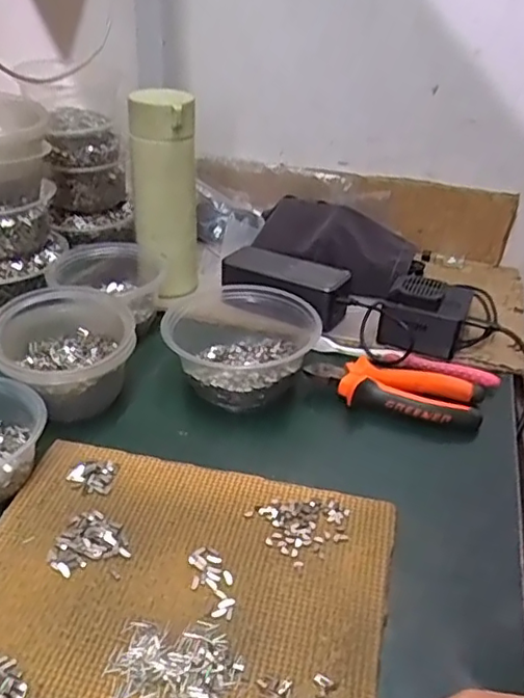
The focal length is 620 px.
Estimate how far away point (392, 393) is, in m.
0.543
